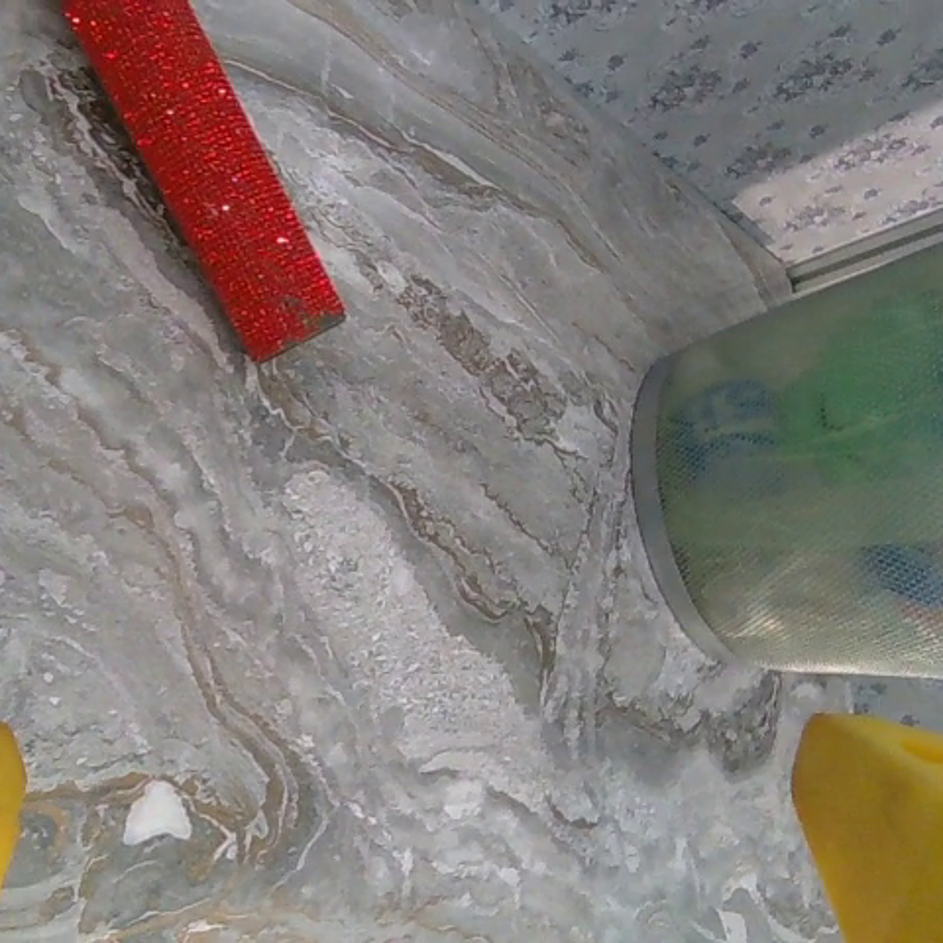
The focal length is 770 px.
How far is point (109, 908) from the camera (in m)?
0.216
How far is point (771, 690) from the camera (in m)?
0.514
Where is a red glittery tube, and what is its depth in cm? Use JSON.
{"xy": [150, 50], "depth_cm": 24.4}
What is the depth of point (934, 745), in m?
0.081
